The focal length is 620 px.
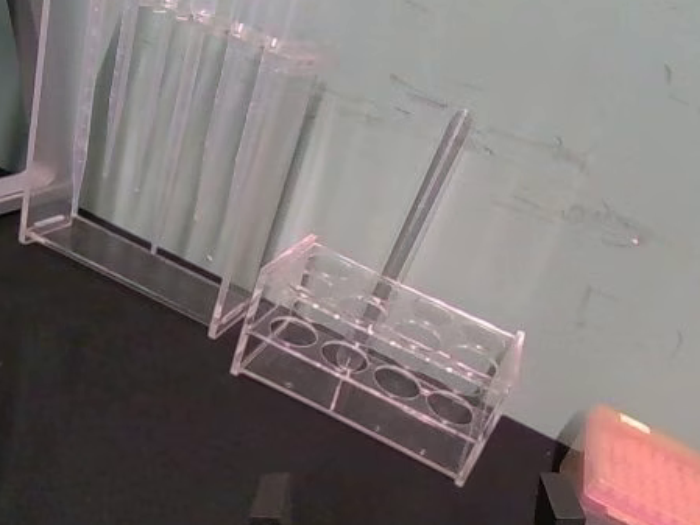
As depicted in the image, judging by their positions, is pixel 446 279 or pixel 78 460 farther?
pixel 446 279

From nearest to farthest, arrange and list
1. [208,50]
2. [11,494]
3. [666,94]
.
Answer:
1. [11,494]
2. [666,94]
3. [208,50]

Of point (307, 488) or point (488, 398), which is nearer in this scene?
point (307, 488)

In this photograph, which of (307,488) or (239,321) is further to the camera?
(239,321)

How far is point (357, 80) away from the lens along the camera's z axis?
15.38 inches

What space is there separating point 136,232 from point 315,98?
18.3 centimetres

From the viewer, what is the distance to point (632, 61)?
13.07 inches

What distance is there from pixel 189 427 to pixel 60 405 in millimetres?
63

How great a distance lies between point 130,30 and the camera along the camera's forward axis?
0.42 metres

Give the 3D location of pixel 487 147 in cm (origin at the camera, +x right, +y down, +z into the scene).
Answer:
(8.4, -7.0, 37.4)

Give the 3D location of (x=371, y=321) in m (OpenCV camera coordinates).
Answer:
(0.015, 0.041, 0.417)

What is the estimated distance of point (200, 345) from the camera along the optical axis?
385 mm

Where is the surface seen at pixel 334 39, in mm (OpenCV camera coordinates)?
(-9, -138, 388)

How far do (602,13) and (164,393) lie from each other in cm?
31.5

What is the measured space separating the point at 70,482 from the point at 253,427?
3.77 inches

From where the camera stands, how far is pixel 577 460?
35.4 centimetres

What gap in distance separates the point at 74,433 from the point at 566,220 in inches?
11.61

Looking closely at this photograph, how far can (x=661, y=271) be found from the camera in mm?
360

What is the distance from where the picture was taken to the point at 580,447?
1.179ft

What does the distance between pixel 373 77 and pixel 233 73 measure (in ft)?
0.30

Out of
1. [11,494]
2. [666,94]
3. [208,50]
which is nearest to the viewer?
[11,494]

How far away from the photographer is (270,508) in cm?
14.5

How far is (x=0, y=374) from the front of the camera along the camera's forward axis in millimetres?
313
